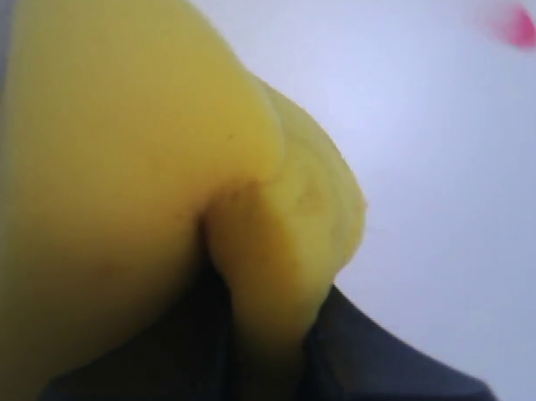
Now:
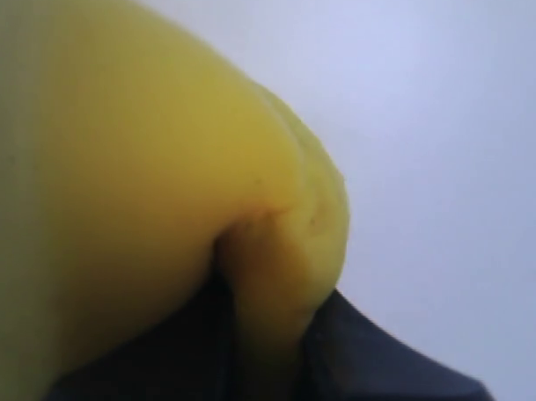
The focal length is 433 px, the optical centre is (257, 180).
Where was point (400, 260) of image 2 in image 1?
[427, 306]
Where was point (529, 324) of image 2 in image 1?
[520, 366]
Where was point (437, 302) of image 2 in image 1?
[452, 344]
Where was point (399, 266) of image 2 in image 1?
[425, 311]
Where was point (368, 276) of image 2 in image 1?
[402, 319]
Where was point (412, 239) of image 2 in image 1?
[436, 289]
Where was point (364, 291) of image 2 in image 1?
[399, 332]
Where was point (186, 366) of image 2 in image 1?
on the gripper
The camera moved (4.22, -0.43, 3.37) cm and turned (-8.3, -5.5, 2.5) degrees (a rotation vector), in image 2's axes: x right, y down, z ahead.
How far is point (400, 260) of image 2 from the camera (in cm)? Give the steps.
Match in image 1: (427, 306)
Lens distortion: small
With the camera's turn undone = (427, 306) rotated by (8.3, 5.5, -2.5) degrees = (475, 236)
Disparity in x = 475 − 400 = 75 px
Pixels from centre = 475 − 257 = 218 px
Depth = (focal length × move right − pixels from centre × move ahead) / disparity = (433 × 4.22 − 218 × 3.37) / 75 = (1827.26 − 734.66) / 75 = 1092.6 / 75 = 14.6 cm
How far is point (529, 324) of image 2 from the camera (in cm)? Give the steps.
Match in image 1: (520, 366)
Lens distortion: small
With the camera's turn undone = (520, 366) rotated by (8.3, 5.5, -2.5) degrees = (572, 293)
Disparity in x = 572 − 529 = 43 px
Pixels from centre = 572 − 257 = 315 px
Depth = (focal length × move right − pixels from centre × move ahead) / disparity = (433 × 4.22 − 315 × 3.37) / 43 = (1827.26 − 1061.55) / 43 = 765.71 / 43 = 17.8 cm
